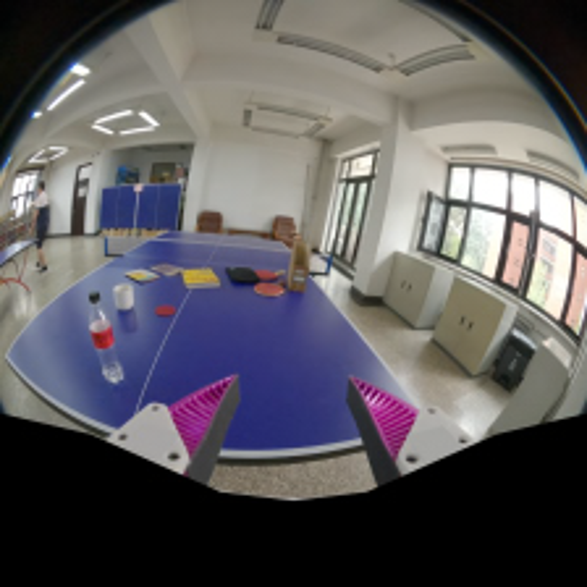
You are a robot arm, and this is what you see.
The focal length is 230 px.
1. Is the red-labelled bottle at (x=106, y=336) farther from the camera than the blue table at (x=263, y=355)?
No.
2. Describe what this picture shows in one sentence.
A fisheye view from a gripper with pink-ribbed fingers shows a blue table tennis table with a bottle, a cup, books and paddles on it, in a bright room with large windows.
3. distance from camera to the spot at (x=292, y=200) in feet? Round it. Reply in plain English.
Close to 22 feet.
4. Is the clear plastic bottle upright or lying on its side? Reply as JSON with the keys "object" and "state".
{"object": "clear plastic bottle", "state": "upright"}
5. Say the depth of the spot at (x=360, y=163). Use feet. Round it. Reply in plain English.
17 feet or so.
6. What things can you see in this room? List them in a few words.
Table tennis table, bottle, white cup, books, paddles, cabinets, chairs, windows, person
